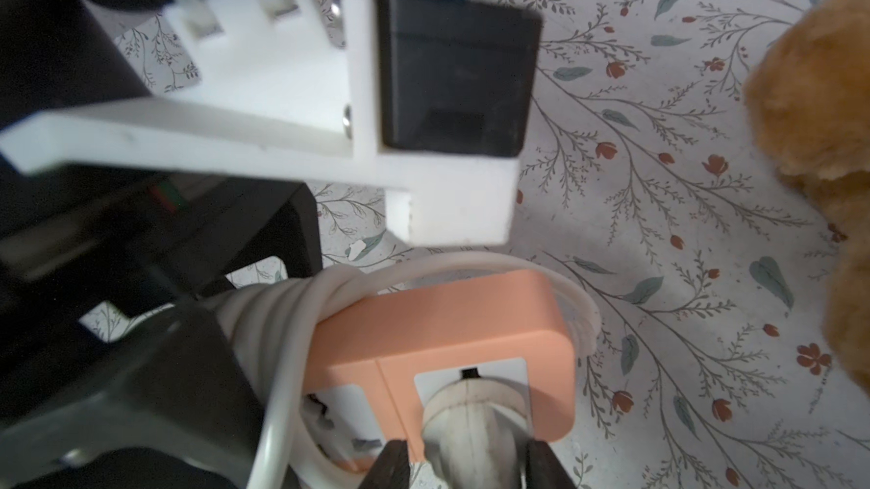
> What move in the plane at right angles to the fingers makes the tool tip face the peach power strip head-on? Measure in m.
Shift it 0.015 m left and 0.030 m up.
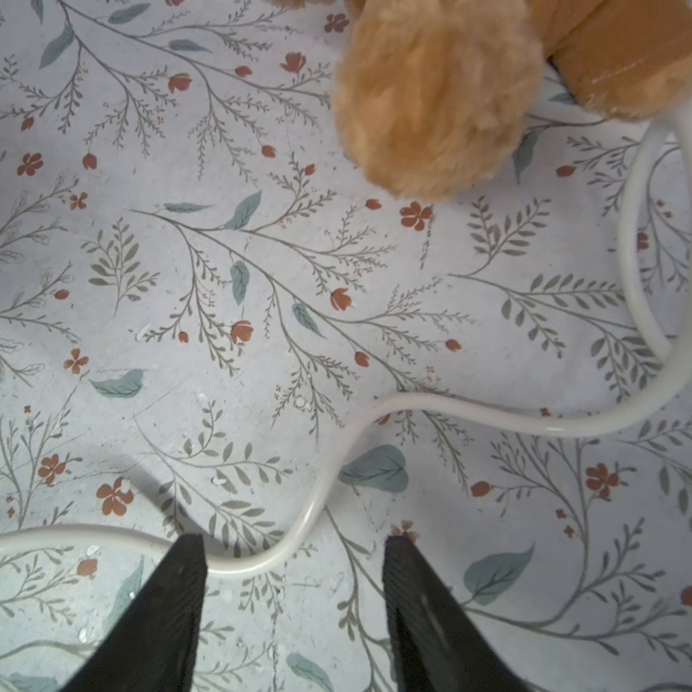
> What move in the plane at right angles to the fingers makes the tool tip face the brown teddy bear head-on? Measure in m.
Shift it 0.041 m right and 0.103 m up.
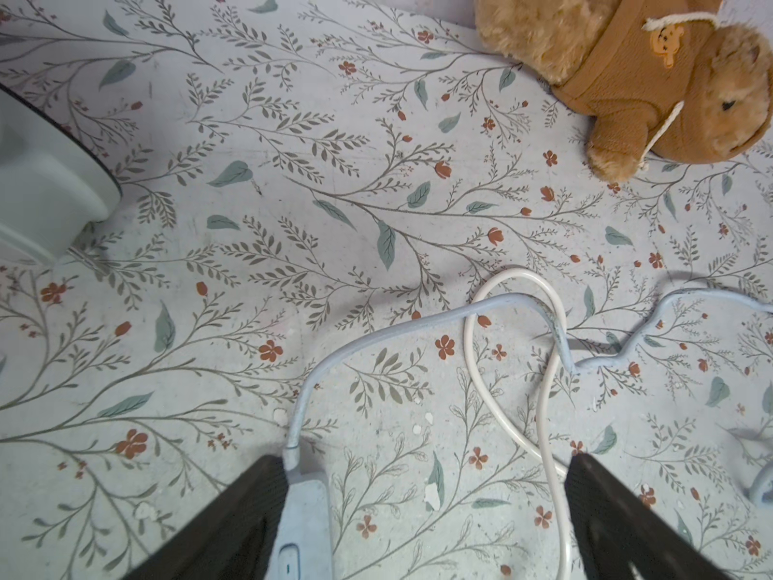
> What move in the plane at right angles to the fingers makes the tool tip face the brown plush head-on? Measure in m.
Shift it 0.164 m right and 0.119 m up.
